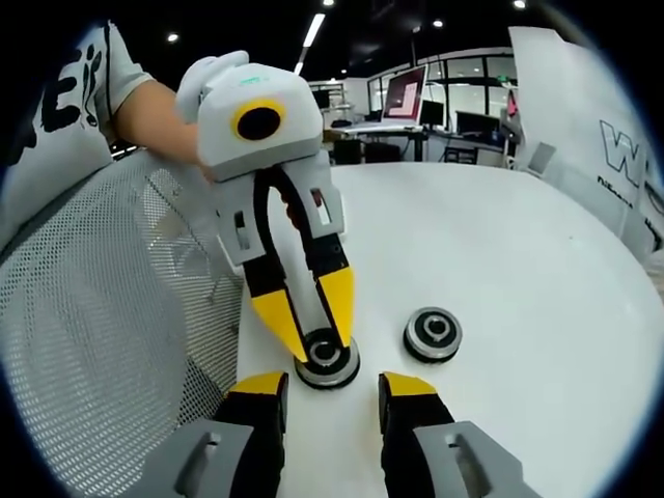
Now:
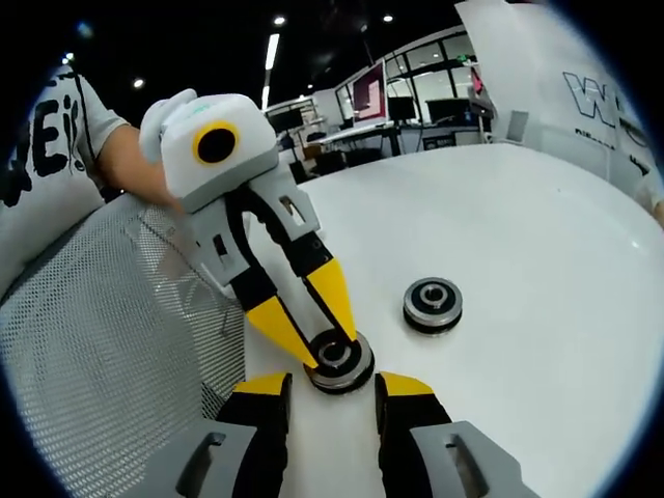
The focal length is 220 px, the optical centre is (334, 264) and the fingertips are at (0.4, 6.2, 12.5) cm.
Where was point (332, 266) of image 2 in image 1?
[346, 274]
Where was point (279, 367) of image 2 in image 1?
[273, 361]
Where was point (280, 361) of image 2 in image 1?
[275, 354]
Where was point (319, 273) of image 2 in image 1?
[331, 278]
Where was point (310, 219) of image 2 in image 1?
[336, 220]
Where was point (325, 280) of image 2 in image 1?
[335, 287]
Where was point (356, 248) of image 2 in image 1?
[368, 251]
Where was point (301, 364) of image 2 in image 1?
[292, 357]
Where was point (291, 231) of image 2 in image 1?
[314, 228]
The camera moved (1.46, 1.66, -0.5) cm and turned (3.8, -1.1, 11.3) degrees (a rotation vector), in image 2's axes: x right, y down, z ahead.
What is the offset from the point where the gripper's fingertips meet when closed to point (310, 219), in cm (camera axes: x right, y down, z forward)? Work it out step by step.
Same point in image 1: (336, 220)
Lens distortion: small
With the camera's turn undone = (336, 220) rotated by (-3.8, 1.1, -11.3) degrees = (333, 235)
Disparity in x = 333 - 310 = 23 px
Pixels from centre = 333 - 334 = -1 px
Depth = (focal length × move right - pixels from centre × move ahead) / disparity = (220 × 1.46 - (-1) × (-0.5)) / 23 = (321.2 - 0.5) / 23 = 320.7 / 23 = 13.9 cm
Right of the camera = (x - centre x) × depth / focal length = (310 - 334) × 13.9 / 220 = -1.5 cm
Down from the camera = (y - centre y) × depth / focal length = (219 - 264) × 13.9 / 220 = -2.8 cm
Offset = (right, down, depth) - fingertips = (-1.5, -2.8, 13.9) - (0.4, 6.2, 12.5) = (-1.9, -9.0, 1.4) cm
Between the fingers? no
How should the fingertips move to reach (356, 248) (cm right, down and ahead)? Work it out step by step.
Same point in image 1: (368, 251)
Lens distortion: small
With the camera's turn undone = (368, 251) rotated by (-3.8, 1.1, -11.3) degrees = (370, 259)
Disparity in x = 370 - 356 = 14 px
Pixels from centre = 370 - 334 = 36 px
Depth = (focal length × move right - pixels from centre × move ahead) / disparity = (220 × 1.46 - 36 × (-0.5)) / 14 = (321.2 - (-18)) / 14 = 339.2 / 14 = 24.2 cm
Right of the camera = (x - centre x) × depth / focal length = (356 - 334) × 24.2 / 220 = 2.4 cm
Down from the camera = (y - centre y) × depth / focal length = (248 - 264) × 24.2 / 220 = -1.8 cm
Offset = (right, down, depth) - fingertips = (2.4, -1.8, 24.2) - (0.4, 6.2, 12.5) = (2.0, -8.0, 11.7) cm
Between the fingers? no
